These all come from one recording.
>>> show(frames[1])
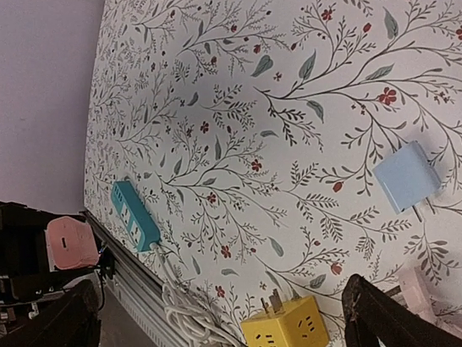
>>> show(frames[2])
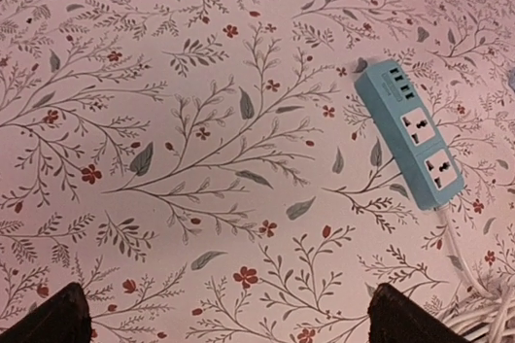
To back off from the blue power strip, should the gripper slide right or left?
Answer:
left
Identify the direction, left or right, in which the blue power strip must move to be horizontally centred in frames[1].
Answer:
right
